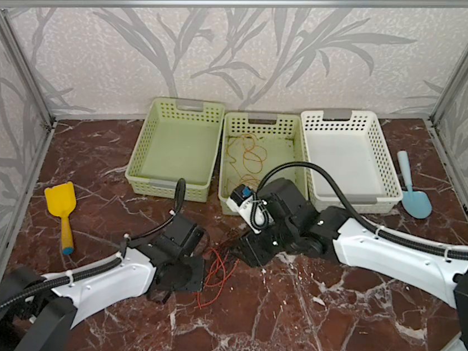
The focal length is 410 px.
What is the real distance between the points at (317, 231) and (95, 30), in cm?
77.0
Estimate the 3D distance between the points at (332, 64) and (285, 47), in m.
0.148
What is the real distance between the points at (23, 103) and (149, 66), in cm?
37.3
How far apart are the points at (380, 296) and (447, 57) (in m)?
0.679
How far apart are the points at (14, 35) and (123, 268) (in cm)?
75.2
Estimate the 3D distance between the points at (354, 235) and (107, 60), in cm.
82.8
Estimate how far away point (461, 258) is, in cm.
48.7
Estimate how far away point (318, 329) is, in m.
0.849
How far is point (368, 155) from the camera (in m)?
1.142
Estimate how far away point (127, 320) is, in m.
0.859
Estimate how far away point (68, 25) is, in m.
1.038
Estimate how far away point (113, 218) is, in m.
1.014
